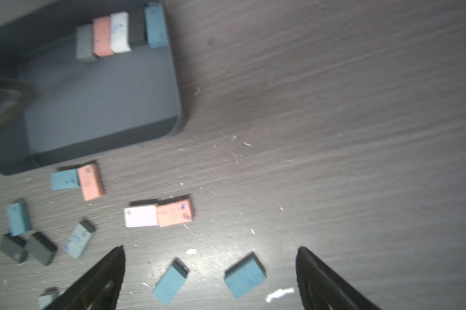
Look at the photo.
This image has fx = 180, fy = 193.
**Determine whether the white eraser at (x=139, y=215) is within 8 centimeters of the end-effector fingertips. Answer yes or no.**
No.

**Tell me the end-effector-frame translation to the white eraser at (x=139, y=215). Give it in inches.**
Left by 4.0 inches; down by 3.2 inches; forward by 4.3 inches.

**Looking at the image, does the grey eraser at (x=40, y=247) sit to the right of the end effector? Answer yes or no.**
No.

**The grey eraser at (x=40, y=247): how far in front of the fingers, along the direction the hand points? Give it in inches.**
4.3 inches.

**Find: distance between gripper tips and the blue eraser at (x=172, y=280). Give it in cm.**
16.7 centimeters.

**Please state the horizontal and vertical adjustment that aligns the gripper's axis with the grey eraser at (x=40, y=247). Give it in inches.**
Left by 10.3 inches; down by 5.7 inches.

